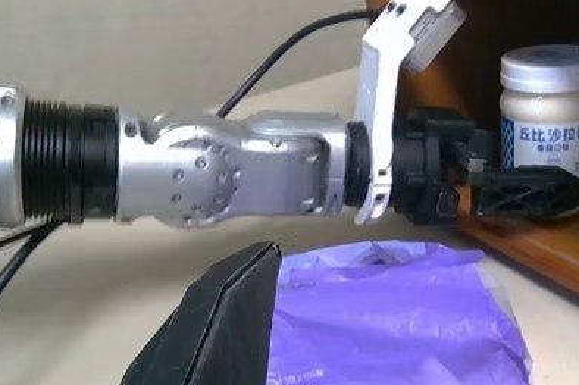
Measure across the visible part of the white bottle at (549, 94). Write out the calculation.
True size ≈ 6.9 cm
Edge pixels: (546, 163), (552, 44)
Size in pixels = √((552 − 546)² + (163 − 44)²) = 119 px
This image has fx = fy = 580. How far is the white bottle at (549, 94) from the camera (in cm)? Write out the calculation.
Distance = focal length × true size ÷ size in pixels = 580 × 6.9 ÷ 119 = 33.6 cm
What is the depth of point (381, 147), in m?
0.285
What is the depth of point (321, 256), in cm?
23.9
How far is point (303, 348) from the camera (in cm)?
19.9
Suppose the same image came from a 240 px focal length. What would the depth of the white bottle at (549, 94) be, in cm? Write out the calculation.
Distance = focal length × true size ÷ size in pixels = 240 × 6.9 ÷ 119 = 13.9 cm
